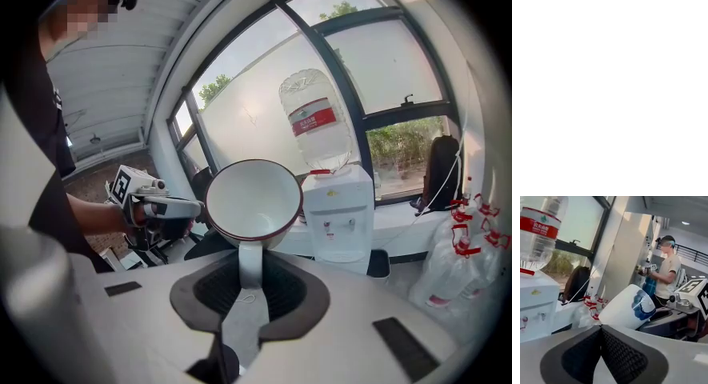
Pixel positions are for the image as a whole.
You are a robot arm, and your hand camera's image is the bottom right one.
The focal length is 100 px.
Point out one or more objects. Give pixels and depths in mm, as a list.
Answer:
- cup [626, 307]: 182 mm

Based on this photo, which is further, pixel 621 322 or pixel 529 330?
pixel 529 330

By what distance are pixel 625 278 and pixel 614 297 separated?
1.063 ft

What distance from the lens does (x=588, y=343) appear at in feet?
0.274

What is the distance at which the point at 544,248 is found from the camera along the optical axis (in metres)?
0.402

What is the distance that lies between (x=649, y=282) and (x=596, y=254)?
220.7 cm

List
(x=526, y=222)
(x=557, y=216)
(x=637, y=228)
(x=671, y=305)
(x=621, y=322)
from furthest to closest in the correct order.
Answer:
(x=637, y=228) → (x=557, y=216) → (x=526, y=222) → (x=671, y=305) → (x=621, y=322)

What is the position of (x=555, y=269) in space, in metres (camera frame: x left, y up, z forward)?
(0.745, 0.251, 1.195)

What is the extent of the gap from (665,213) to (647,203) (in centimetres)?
54.3

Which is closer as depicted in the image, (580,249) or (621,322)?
(621,322)

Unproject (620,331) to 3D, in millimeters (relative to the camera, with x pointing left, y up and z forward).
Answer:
(-6, -39, 99)

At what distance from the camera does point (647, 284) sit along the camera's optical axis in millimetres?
3268

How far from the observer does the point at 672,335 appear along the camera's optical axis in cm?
21.7

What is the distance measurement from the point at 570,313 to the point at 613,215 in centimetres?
158.1

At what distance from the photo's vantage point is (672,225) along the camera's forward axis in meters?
6.010

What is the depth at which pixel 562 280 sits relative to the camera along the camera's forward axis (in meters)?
1.389

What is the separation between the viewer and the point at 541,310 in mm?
514

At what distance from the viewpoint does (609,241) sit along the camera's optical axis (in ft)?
4.862
